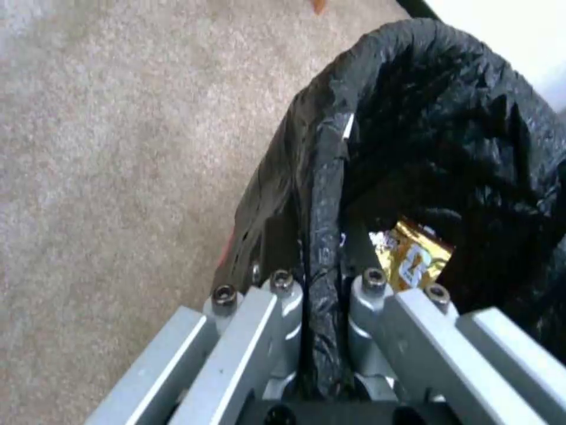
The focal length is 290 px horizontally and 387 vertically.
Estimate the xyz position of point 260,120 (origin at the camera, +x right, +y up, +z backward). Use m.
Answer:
(-0.034, 0.105, -0.454)

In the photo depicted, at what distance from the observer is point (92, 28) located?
36.2 centimetres

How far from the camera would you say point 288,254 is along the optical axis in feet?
0.331

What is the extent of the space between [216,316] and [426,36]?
150 mm

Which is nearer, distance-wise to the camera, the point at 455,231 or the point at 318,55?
the point at 455,231

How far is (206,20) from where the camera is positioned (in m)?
0.462

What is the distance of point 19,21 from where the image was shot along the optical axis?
0.323m

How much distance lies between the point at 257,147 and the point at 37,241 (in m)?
0.270

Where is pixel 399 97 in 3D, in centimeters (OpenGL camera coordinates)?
(7.0, 5.1, -17.4)

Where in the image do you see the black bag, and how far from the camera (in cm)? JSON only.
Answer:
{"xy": [448, 135], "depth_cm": 20.0}

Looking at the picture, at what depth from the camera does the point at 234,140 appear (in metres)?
0.419

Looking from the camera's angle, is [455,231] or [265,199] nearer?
[265,199]

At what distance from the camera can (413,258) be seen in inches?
9.81

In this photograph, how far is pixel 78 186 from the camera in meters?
0.302

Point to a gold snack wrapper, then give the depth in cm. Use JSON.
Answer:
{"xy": [413, 257], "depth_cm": 24.9}

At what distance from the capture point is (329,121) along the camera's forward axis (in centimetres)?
11.2

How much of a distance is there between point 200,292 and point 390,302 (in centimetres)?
28.5

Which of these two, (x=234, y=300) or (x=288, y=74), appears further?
(x=288, y=74)

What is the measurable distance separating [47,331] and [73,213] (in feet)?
0.285
